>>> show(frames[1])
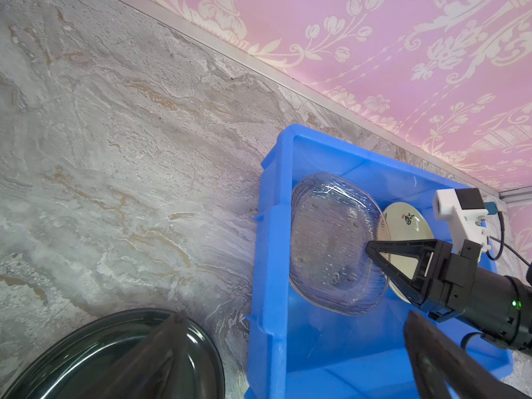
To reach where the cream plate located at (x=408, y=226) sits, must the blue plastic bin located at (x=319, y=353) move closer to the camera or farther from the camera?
Farther
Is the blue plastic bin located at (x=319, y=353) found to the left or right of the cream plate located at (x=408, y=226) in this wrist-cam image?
Left
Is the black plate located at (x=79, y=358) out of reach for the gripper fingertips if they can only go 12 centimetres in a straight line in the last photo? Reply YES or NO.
YES
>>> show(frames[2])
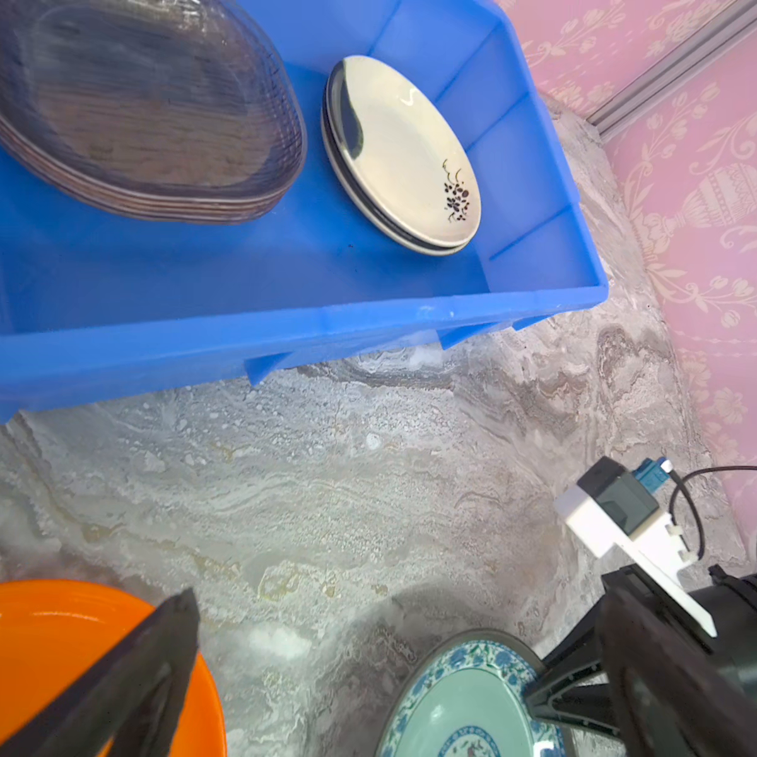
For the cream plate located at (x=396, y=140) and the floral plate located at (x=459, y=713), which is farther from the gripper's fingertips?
The cream plate
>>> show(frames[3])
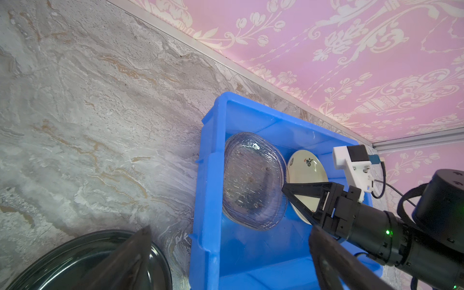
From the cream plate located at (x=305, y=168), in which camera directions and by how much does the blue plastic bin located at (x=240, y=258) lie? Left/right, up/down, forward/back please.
Left: 16.4 centimetres / down: 11.7 centimetres / back: 12.8 centimetres
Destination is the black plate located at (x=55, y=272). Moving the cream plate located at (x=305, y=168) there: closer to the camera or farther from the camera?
Closer
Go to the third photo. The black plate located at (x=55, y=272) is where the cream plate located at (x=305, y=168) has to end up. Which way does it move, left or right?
Left
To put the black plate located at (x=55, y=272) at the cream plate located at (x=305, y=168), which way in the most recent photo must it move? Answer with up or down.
Up
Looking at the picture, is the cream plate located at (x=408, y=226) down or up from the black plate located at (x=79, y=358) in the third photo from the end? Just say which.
Up
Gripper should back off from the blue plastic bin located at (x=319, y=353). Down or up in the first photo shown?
Up
